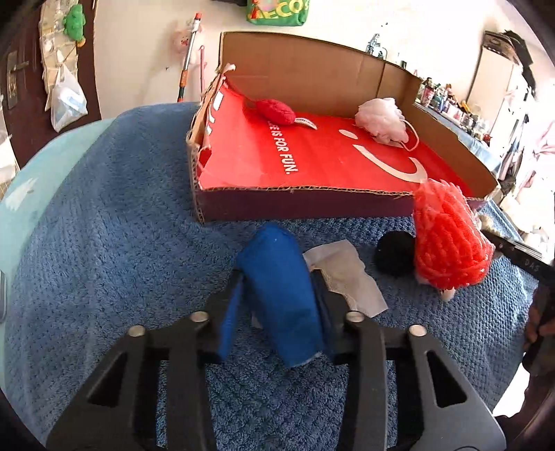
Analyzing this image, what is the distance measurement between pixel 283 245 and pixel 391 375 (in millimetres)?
103

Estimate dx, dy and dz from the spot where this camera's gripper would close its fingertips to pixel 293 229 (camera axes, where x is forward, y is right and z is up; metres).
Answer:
(0.022, 0.013, 0.029)

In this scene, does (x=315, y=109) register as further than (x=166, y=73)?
No

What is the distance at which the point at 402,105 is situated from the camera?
327 mm

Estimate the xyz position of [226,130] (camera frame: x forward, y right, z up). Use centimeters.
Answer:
(19.8, -4.9, 9.2)

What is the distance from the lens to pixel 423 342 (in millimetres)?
55

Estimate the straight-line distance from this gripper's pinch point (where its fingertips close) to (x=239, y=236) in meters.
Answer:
0.036

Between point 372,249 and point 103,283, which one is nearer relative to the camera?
point 103,283

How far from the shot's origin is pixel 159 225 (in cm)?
13.6

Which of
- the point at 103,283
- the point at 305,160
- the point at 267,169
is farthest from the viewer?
the point at 305,160

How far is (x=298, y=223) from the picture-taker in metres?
0.157

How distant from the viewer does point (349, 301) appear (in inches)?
4.69

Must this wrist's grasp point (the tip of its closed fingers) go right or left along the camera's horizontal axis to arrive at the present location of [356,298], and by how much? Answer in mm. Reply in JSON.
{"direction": "right", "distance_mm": 51}

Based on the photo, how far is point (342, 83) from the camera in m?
0.298

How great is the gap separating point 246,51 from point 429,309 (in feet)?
1.237

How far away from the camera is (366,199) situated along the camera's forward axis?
139 millimetres

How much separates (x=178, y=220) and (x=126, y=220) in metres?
0.044

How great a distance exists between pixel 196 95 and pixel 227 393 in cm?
132.4

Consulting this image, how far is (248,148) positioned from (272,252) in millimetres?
132

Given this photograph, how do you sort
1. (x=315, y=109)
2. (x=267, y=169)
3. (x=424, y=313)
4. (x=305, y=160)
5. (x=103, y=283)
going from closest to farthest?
(x=103, y=283), (x=424, y=313), (x=267, y=169), (x=305, y=160), (x=315, y=109)

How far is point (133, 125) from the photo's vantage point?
0.247 meters

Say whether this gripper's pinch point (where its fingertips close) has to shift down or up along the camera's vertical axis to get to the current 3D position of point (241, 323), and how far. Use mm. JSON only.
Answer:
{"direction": "down", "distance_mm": 20}

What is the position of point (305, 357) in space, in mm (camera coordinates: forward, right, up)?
(83, 14, -62)

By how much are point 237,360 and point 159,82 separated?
4.589 ft

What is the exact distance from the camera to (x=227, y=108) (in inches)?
9.17

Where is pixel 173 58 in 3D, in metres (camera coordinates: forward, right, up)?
(0.849, -0.580, 0.923)

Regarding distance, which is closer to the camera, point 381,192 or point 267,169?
point 381,192
